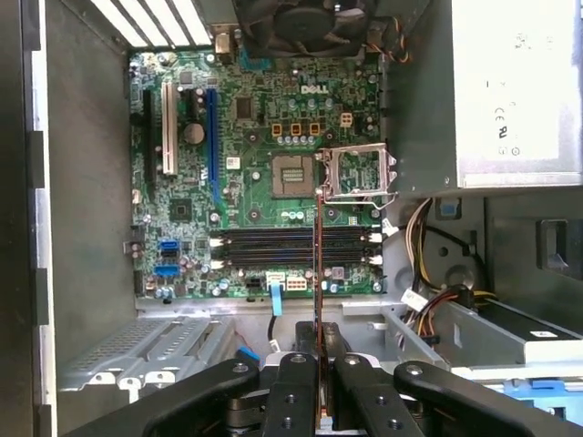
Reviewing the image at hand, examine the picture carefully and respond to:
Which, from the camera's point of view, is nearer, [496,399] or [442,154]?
[496,399]

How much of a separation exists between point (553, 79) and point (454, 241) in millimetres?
186

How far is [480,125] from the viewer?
0.21 meters

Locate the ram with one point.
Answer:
(318, 264)

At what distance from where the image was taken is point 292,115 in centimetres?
35.1

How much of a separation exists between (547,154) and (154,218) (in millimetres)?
322

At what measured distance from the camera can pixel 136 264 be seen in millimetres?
352

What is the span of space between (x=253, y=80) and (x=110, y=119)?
137 millimetres

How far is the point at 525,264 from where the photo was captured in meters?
0.29

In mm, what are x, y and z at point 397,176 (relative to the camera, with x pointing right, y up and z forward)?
(96, 42, 327)

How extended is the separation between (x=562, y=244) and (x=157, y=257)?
1.070 ft

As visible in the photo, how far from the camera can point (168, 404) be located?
0.291 feet

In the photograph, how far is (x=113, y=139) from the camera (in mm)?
324

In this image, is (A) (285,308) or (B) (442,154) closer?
(B) (442,154)

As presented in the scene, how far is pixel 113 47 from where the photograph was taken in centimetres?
32.9

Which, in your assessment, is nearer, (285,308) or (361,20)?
(361,20)

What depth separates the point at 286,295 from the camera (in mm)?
354

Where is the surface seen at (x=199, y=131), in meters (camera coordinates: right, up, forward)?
(-0.090, 0.088, 0.346)
